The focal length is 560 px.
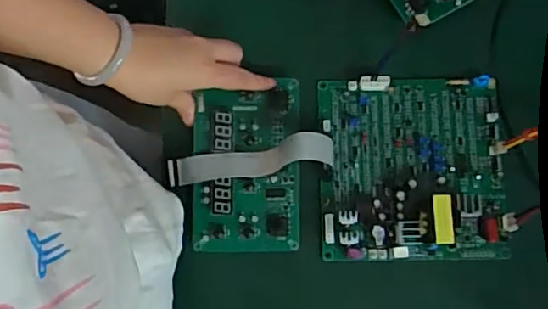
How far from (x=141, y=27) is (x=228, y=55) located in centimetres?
8.0

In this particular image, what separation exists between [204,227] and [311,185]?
113mm

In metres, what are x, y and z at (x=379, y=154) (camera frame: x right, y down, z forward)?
(0.104, 0.000, 0.556)

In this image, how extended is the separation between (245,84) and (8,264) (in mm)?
331

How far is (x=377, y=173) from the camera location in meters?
0.552

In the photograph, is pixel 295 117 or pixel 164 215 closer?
pixel 164 215

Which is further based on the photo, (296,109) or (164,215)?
(296,109)

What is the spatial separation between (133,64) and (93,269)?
9.02 inches

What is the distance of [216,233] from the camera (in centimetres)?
53.6

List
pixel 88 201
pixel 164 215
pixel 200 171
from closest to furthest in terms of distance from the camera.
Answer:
pixel 88 201, pixel 164 215, pixel 200 171

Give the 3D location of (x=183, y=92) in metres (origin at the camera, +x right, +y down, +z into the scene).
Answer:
(-0.081, -0.056, 0.505)

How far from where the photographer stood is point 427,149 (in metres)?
0.553

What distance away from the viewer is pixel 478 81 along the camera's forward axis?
56.2cm

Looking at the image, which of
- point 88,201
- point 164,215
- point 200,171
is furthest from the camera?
point 200,171

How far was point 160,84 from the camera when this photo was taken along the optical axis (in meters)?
0.483

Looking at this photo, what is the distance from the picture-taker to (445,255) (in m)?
0.535

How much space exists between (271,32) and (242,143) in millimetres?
134

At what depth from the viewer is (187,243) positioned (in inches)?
21.04

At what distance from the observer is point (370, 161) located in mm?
556

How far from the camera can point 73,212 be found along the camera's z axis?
0.953 ft

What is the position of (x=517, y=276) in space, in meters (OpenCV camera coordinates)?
(0.226, 0.113, 0.523)

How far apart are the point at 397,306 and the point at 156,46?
0.326 m

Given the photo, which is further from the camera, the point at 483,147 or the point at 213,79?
the point at 483,147
